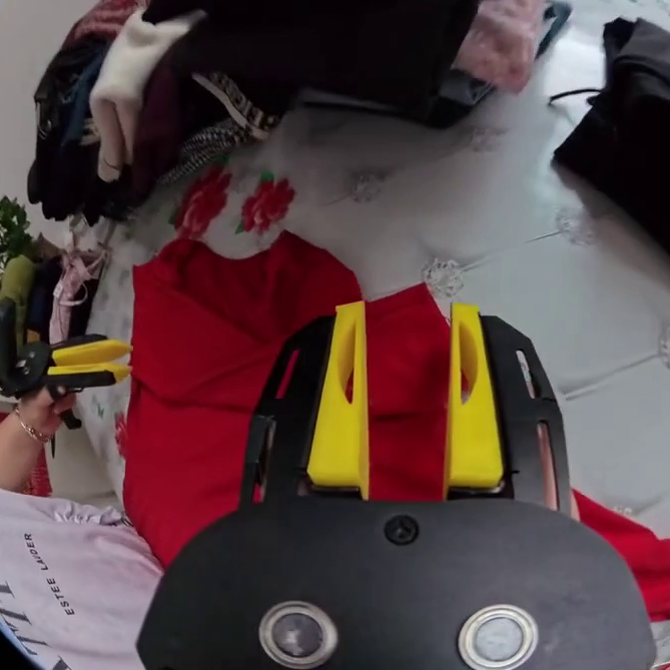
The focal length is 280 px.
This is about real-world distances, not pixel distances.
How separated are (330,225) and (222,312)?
141mm

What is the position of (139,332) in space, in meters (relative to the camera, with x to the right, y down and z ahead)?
(-0.285, 0.002, 0.361)

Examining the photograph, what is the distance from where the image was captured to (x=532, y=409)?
63mm

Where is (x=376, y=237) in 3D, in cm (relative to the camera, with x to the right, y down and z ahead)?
(3.2, -7.8, 21.5)

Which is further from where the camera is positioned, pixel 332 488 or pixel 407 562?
pixel 332 488

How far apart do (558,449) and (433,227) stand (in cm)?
18.0

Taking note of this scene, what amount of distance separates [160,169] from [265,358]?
0.40 meters

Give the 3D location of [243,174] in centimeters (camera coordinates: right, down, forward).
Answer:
(-12.7, -20.4, 32.4)

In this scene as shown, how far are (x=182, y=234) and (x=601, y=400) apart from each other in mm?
499

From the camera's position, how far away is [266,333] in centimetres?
24.2

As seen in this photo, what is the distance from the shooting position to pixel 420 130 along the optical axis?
0.697 feet

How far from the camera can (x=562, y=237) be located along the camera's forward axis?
144mm

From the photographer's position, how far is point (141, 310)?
0.37 meters

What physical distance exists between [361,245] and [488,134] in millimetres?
155

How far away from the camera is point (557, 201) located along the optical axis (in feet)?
0.48

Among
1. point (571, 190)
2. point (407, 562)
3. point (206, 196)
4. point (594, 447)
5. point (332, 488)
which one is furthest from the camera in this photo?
point (206, 196)

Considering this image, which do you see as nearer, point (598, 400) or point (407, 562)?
point (407, 562)

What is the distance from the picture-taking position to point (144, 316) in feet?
1.18

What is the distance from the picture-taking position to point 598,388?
12.1 centimetres

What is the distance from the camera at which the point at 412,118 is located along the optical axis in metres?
0.22

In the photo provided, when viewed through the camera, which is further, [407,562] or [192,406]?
[192,406]

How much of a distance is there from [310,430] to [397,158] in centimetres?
24.3

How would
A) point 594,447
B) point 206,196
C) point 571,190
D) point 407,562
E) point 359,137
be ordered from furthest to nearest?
point 206,196 → point 359,137 → point 571,190 → point 594,447 → point 407,562
